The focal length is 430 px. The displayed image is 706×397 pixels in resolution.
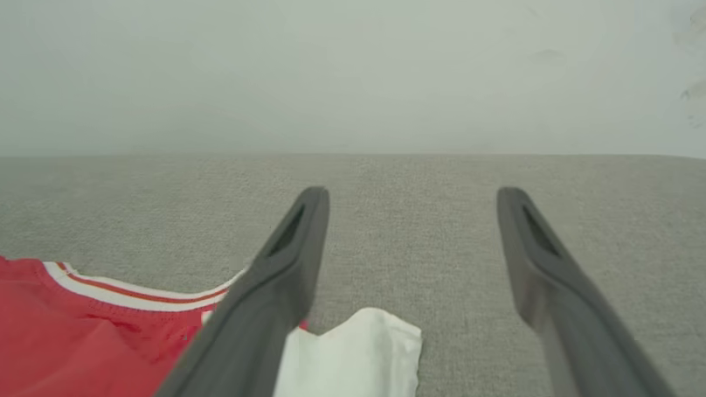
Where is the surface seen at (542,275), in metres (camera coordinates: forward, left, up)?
(0.077, -0.036, -0.014)

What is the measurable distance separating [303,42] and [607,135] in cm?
43.5

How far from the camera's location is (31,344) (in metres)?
0.229

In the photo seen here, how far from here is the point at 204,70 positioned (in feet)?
1.998

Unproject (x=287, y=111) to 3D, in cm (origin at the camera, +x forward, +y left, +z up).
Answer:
(61.9, 9.1, 12.5)

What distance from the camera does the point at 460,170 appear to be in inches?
15.74

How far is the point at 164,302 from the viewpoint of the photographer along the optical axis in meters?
0.273

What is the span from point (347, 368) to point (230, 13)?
50.4cm

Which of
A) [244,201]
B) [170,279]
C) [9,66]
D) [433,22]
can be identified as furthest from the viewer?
[9,66]

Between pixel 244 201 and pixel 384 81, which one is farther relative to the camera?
pixel 384 81

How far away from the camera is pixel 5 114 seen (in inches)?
27.80

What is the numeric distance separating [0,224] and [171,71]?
1.025 feet

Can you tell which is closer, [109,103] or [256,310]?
[256,310]

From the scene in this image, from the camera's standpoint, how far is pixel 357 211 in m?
0.342

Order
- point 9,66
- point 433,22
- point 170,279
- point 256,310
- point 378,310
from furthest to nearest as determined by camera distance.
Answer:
point 9,66 > point 433,22 > point 170,279 > point 378,310 > point 256,310

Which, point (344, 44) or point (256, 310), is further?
point (344, 44)

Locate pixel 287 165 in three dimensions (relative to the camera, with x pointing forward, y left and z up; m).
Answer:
(0.437, 0.064, 0.034)

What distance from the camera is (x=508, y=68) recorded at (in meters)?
0.530

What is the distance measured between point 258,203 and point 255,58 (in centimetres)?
29.4

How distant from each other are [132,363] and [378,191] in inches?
8.48

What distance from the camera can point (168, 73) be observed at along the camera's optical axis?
62.2 centimetres

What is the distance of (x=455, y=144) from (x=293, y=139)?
0.238m

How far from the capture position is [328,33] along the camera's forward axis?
0.551 metres
